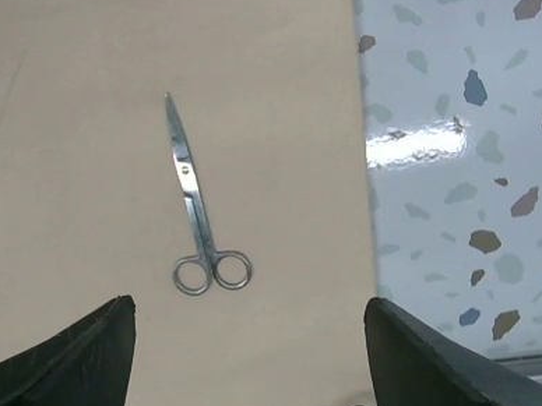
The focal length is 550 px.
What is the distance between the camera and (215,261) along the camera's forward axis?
0.372 m

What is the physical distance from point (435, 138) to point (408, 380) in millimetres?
261

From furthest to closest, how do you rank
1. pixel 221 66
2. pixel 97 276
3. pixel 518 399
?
pixel 97 276 → pixel 221 66 → pixel 518 399

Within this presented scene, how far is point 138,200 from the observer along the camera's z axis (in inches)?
14.16

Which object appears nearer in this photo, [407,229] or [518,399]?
[518,399]

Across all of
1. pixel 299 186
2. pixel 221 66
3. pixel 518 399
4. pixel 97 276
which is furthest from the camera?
pixel 97 276

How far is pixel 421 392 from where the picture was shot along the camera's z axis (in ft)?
0.319

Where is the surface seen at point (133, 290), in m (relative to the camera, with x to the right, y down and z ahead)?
(-0.097, 0.062, 0.381)

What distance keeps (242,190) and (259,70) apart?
0.247 ft

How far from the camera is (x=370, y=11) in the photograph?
12.64 inches

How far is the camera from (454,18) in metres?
0.322

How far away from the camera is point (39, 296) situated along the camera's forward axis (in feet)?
1.264

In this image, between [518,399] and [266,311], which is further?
[266,311]

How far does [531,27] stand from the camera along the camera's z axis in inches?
12.68

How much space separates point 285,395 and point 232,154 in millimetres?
188

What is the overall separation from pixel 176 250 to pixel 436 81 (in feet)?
0.642

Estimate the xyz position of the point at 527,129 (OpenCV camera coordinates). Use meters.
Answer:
(0.155, -0.044, 0.340)

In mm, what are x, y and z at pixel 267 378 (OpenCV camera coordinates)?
(-3, 131, 401)

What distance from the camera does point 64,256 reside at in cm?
37.4

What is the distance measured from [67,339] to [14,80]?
0.914 ft

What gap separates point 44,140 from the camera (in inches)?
13.71

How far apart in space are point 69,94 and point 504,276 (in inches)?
12.11

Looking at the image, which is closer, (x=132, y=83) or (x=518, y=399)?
(x=518, y=399)
